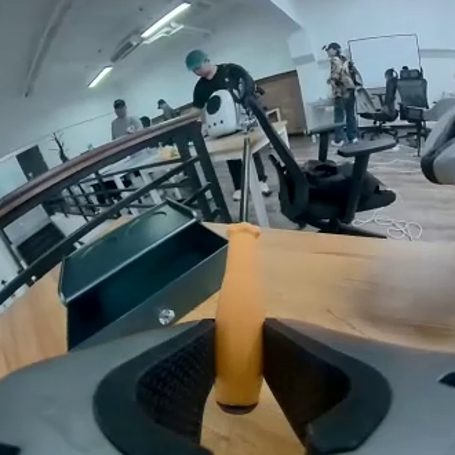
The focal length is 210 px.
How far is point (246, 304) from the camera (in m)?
0.101
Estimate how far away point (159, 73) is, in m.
4.260
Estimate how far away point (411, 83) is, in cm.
220.7
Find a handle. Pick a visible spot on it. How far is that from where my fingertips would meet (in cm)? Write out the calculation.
Where the fingertips would meet: at (248, 314), depth ≈ 11.0 cm
Handle: at (237, 315), depth ≈ 9.9 cm
Ahead = object depth − fingertip depth = 9.9 − 11.0 = -1.1 cm
Right of the fingertips ≈ -0.6 cm
Down from the fingertips ≈ -0.5 cm
Distance = √(ahead² + right² + down²) = √((-1.1)² + (-0.6)² + (-0.5)²) = 1.3 cm
